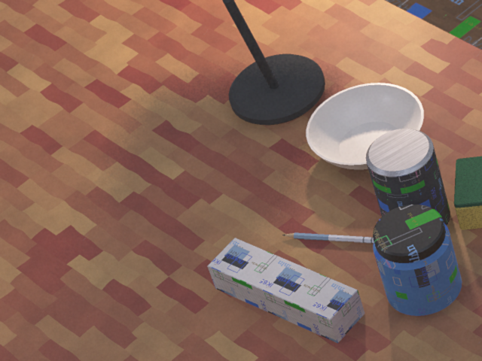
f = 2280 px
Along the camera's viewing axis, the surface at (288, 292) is 2.4 meters out.
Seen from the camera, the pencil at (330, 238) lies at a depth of 2.5 meters.
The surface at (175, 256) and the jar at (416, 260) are 0.3 meters apart.
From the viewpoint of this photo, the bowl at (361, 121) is 2.7 meters away.
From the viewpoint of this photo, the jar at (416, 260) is 2.4 meters away.
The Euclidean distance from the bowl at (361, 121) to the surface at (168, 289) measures 0.3 meters.
